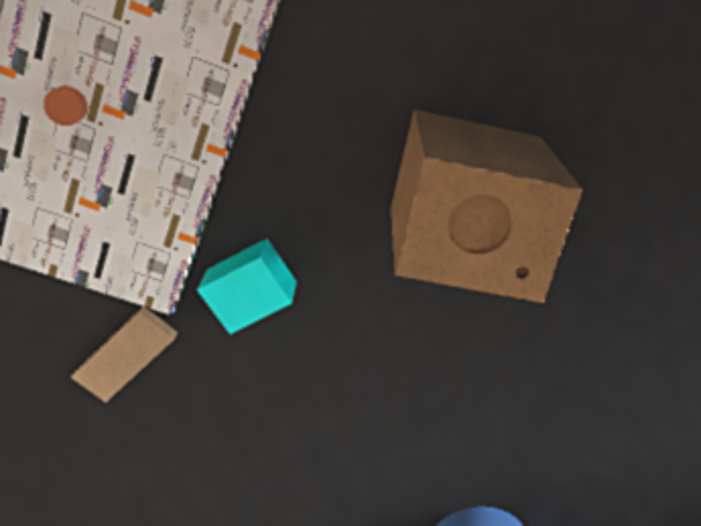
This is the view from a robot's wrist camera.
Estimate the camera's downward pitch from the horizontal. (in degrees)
~64 degrees.
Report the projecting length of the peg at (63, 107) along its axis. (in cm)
~0.6 cm.
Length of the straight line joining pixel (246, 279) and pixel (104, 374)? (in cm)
~11.4 cm.
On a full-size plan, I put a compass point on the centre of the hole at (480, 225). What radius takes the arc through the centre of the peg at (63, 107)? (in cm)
~19.3 cm.
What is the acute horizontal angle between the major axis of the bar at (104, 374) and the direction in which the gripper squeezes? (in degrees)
~42 degrees.
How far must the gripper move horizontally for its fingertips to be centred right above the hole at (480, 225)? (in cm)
~2.2 cm.
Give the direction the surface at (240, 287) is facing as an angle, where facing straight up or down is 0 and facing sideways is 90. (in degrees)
~0 degrees.
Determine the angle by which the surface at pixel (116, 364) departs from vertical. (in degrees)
~90 degrees.
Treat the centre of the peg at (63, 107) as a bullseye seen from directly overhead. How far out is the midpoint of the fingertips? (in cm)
~18.9 cm.
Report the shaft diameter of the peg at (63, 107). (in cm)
~1.8 cm.
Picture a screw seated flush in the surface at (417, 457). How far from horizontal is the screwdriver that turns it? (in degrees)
~90 degrees.
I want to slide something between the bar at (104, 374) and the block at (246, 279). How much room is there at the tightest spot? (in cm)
~3.7 cm.
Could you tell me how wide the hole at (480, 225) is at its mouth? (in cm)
~2.7 cm.
